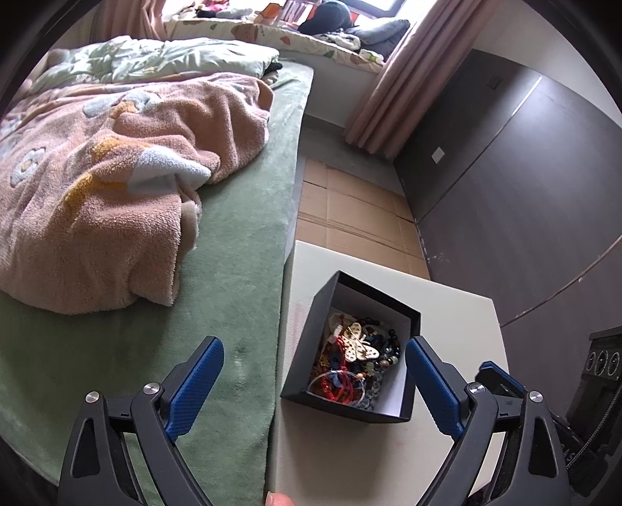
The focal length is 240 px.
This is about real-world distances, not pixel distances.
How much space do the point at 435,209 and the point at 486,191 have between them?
1.128 ft

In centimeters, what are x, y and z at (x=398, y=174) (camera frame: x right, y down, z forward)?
(61.3, -68.8, 154.5)

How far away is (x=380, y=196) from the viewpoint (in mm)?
1298

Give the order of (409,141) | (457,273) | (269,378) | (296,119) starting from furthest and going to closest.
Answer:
(409,141)
(457,273)
(296,119)
(269,378)

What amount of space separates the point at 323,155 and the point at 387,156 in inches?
21.40

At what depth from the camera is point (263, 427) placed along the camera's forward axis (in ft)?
0.567

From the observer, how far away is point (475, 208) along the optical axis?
0.859 meters

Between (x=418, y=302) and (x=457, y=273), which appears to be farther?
(x=457, y=273)

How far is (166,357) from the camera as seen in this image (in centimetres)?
17.1

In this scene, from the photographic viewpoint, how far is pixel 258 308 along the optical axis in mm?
234

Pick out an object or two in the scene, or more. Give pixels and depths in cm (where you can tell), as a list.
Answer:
- pink fleece blanket (117, 187): 14.5 cm
- dark wall (525, 175)
- green sheet (218, 253): 24.4 cm
- white table (459, 311): 34.9 cm
- black open box (311, 339): 19.3 cm

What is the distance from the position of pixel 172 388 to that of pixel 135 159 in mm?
192

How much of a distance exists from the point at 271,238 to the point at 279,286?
0.063 m

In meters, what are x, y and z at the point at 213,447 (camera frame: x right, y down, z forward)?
(-0.083, 0.147, 0.146)

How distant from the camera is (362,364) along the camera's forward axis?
0.201 metres

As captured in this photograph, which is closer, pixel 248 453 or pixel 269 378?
pixel 248 453

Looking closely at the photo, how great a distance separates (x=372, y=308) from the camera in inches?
9.01

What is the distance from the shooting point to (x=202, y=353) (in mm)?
92
